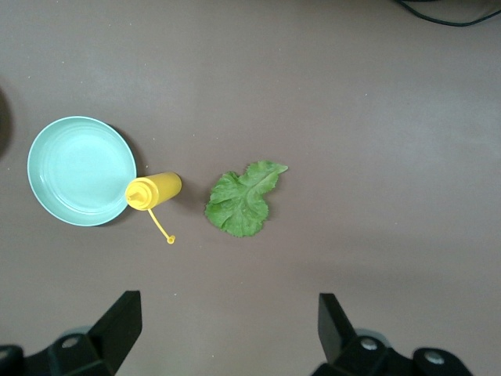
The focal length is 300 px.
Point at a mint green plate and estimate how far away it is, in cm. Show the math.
Pixel: (81, 160)
Edge pixels: (64, 221), (96, 120)
Size in the image = √((96 - 64)² + (221 - 120)²) = 106 px
True size ≈ 19.7 cm
Distance from the camera = focal length × true size / size in the image = 300 × 19.7 / 106 = 55.8 cm
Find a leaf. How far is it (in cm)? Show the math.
Pixel: (237, 211)
Edge pixels: (227, 232), (256, 163)
Size in the image = √((256 - 227)² + (232 - 163)²) = 75 px
True size ≈ 13.9 cm
Distance from the camera = focal length × true size / size in the image = 300 × 13.9 / 75 = 55.6 cm
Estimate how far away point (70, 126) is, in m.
0.542
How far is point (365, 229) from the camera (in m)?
0.569
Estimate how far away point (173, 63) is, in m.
0.536
